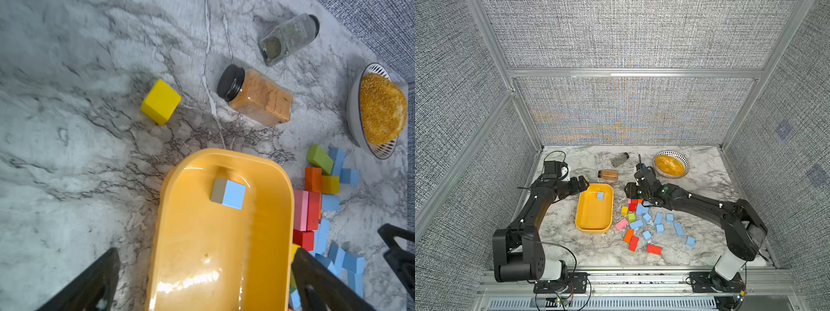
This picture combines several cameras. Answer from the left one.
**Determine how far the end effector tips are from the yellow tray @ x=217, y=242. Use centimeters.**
14.9

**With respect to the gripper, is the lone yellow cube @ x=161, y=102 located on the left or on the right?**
left

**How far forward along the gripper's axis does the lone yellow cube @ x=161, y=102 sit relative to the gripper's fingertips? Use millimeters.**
122

